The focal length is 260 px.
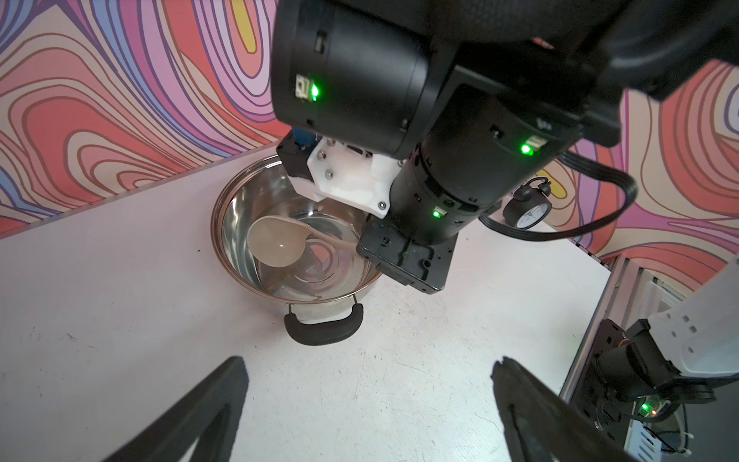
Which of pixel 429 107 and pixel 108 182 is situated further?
pixel 108 182

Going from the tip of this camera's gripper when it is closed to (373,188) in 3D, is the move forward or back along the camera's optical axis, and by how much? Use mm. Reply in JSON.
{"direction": "forward", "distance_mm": 94}

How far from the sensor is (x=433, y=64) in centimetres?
8.8

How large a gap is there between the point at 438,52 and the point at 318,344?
10.14 inches

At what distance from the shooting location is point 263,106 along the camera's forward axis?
0.59 metres

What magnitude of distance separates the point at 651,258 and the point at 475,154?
71.9 centimetres

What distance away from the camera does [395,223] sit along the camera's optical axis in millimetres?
185

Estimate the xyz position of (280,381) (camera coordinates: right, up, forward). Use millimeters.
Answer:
(-120, -192, 341)

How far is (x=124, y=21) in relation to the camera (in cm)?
37.3

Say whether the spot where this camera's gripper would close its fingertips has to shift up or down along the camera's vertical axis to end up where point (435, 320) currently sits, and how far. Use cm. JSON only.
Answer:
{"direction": "down", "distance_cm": 9.4}

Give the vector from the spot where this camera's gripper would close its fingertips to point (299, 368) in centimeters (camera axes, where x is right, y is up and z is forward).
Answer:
(-9.8, -13.2, 25.8)

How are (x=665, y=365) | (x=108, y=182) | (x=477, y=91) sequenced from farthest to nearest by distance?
1. (x=108, y=182)
2. (x=665, y=365)
3. (x=477, y=91)

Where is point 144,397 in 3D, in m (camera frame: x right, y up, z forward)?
(-0.271, -0.192, 0.309)

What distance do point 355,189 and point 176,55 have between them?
0.47 meters

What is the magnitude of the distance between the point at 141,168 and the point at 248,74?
26.8 centimetres

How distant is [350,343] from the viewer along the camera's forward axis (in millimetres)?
382

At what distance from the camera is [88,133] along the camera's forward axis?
16.32 inches

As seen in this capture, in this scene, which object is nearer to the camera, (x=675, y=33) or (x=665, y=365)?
(x=675, y=33)

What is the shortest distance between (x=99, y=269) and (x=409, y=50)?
20.95 inches

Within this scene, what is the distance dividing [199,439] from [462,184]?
13.7cm

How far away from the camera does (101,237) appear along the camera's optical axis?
419mm

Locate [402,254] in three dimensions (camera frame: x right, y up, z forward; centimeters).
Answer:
(2.2, -1.8, 18.0)

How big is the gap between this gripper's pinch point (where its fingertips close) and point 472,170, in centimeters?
9.2

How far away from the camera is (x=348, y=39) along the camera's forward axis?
0.09m

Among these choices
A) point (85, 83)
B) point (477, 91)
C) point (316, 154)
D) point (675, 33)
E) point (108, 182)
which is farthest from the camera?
point (108, 182)

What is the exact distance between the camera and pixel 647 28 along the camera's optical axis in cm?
6.8
